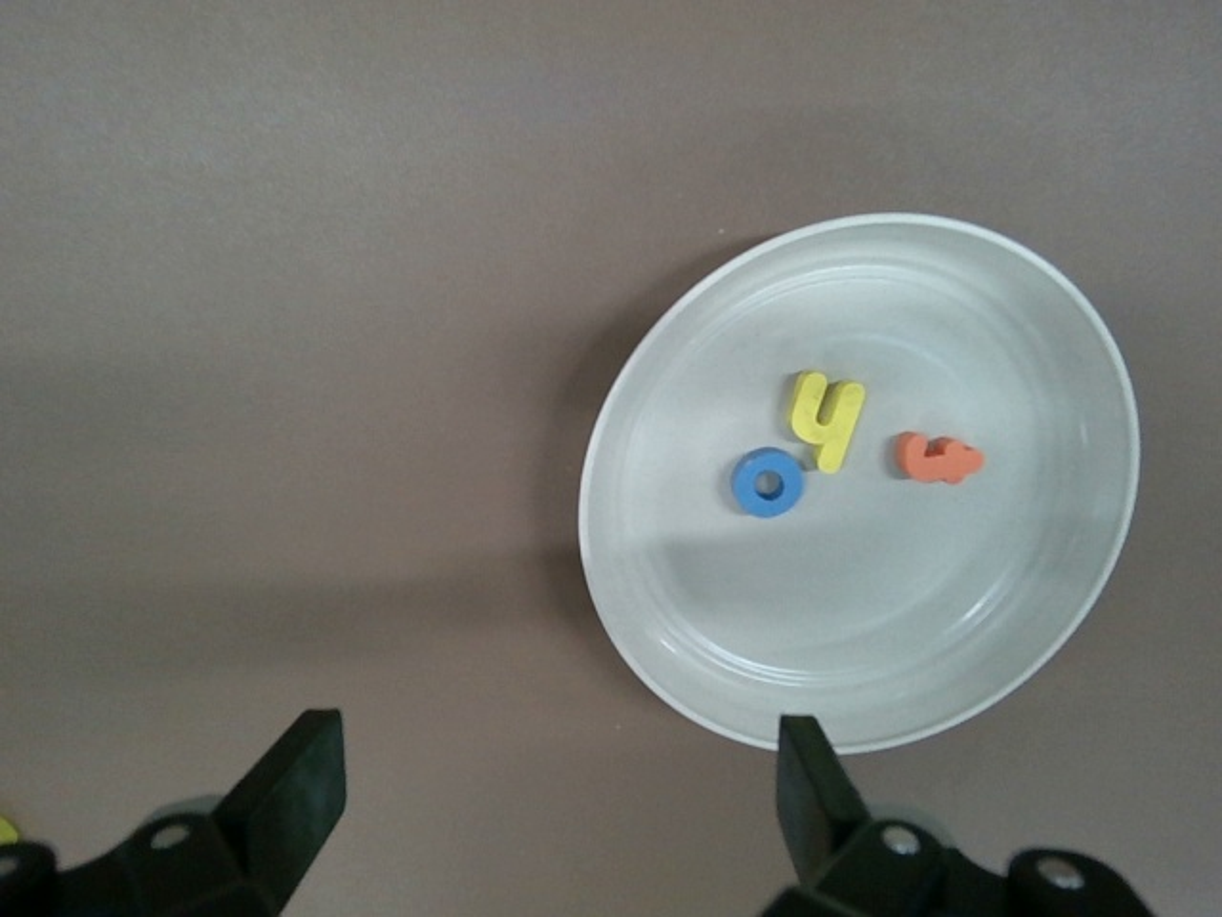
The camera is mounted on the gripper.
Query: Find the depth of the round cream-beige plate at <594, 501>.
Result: 25.2 centimetres
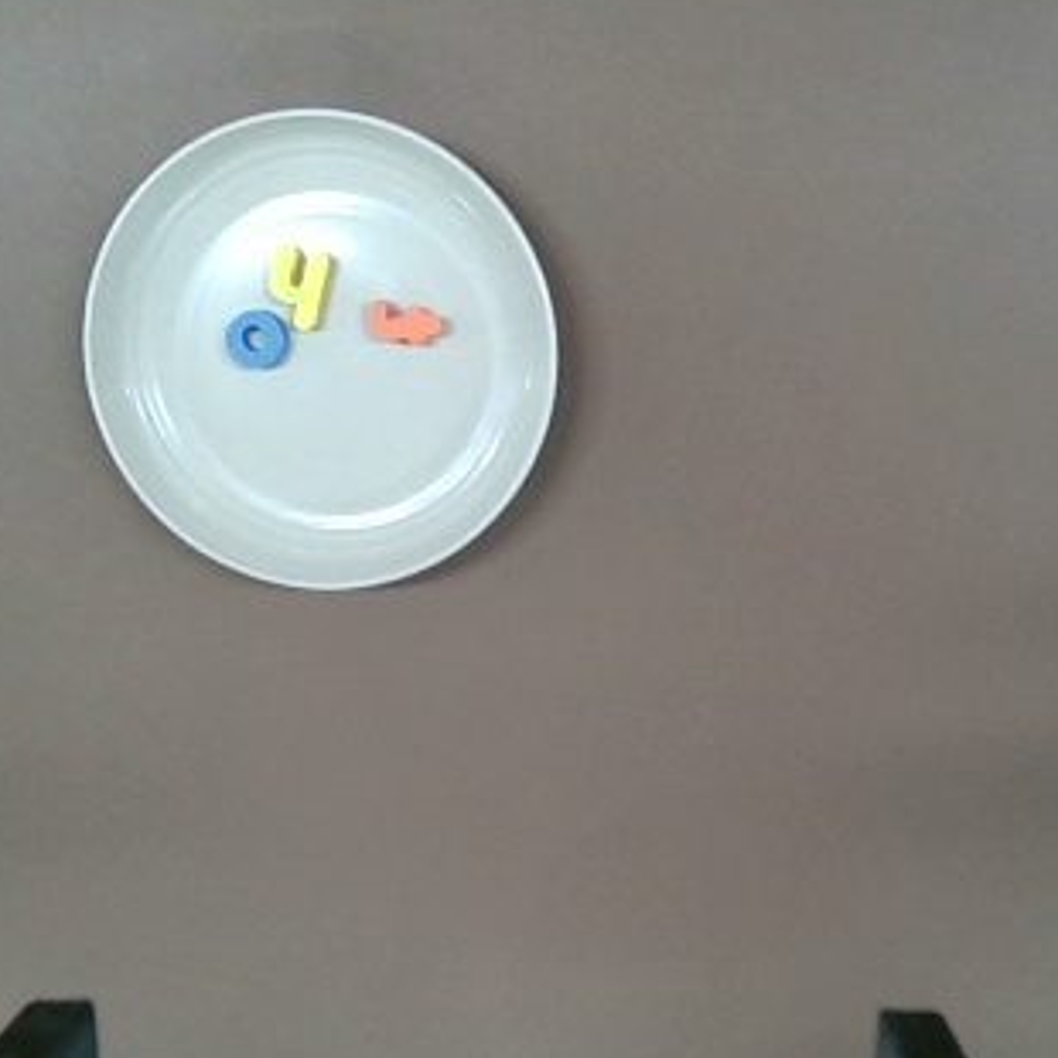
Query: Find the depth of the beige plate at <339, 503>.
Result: 58.2 centimetres
